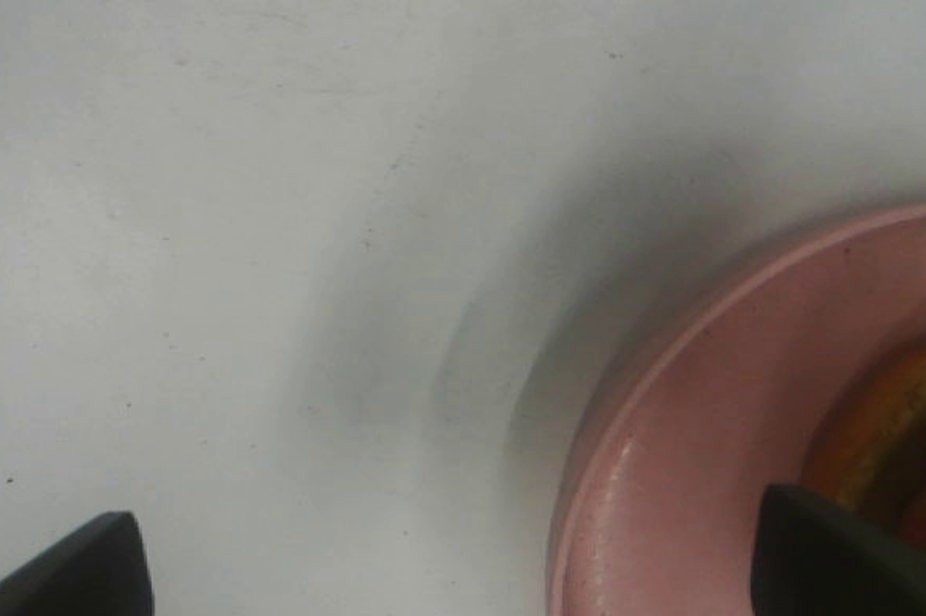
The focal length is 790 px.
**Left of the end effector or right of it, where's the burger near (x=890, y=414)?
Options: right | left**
right

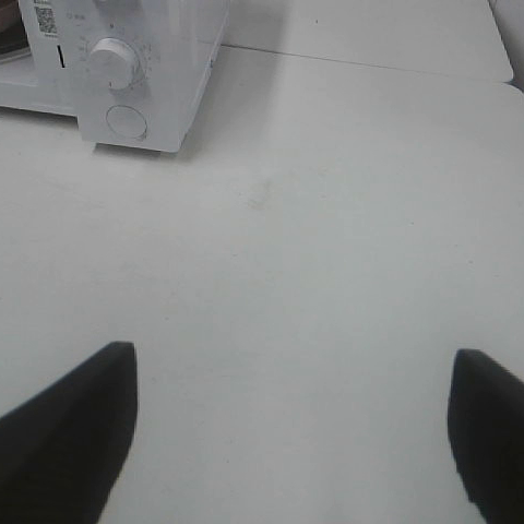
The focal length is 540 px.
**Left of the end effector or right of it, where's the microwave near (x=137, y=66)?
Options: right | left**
left

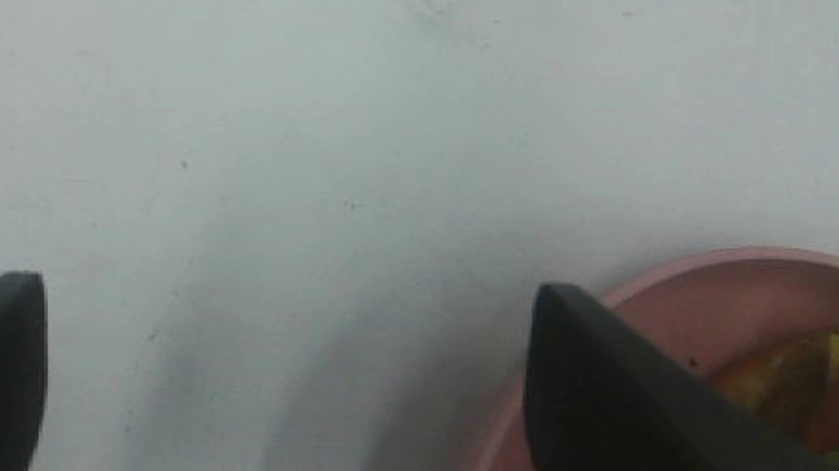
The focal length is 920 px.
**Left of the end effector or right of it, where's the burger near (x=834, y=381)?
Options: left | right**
right

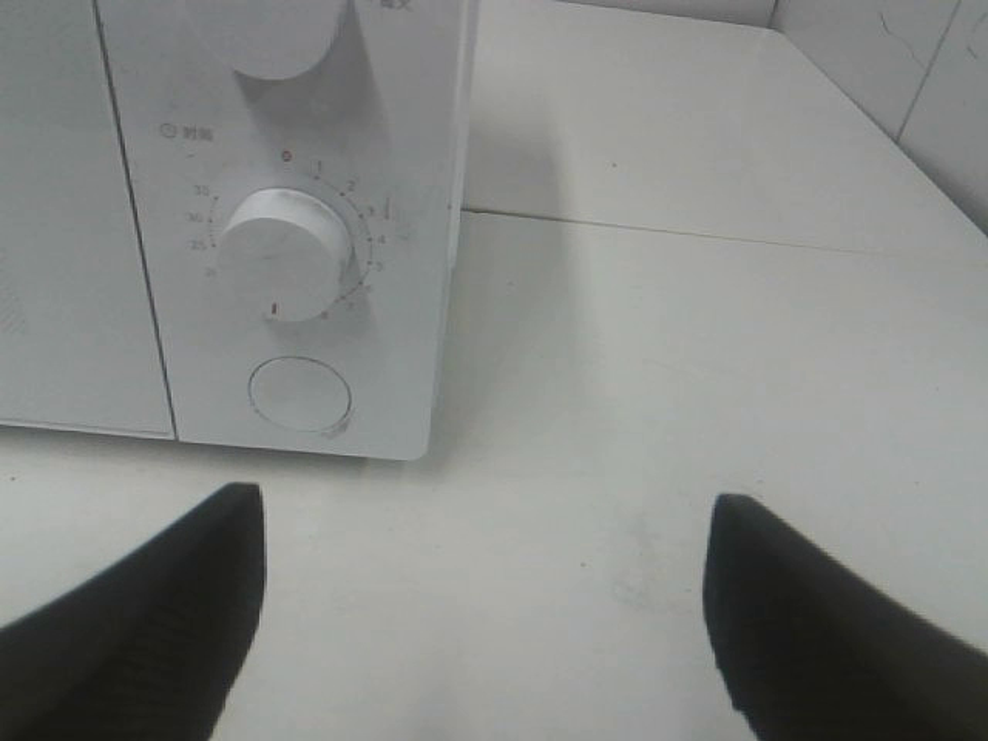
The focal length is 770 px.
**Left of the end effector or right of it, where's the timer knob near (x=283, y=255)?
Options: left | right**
left

